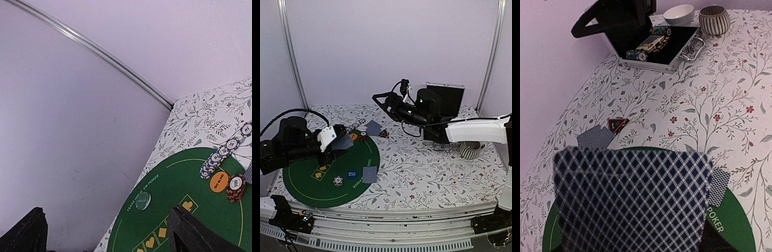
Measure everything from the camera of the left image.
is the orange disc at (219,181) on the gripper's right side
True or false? true
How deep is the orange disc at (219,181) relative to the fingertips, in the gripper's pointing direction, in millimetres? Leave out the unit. 175
